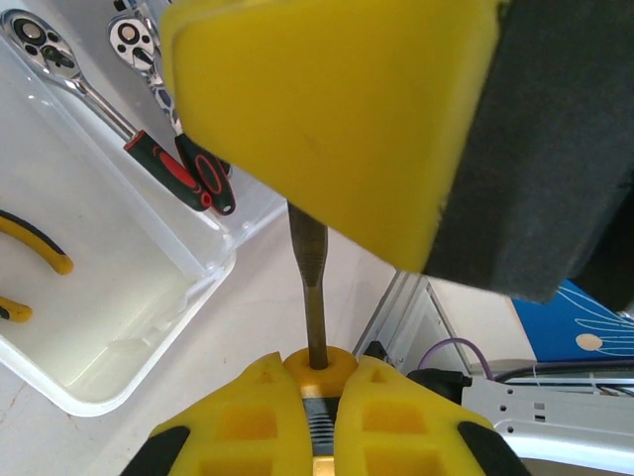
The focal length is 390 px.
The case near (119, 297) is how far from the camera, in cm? 29.7 centimeters
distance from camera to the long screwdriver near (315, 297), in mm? 90 millimeters
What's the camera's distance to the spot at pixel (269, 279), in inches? 16.7 inches
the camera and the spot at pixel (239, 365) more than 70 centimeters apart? nope
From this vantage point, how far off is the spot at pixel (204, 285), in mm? 261 millimeters
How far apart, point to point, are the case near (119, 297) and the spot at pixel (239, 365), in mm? 130 millimeters
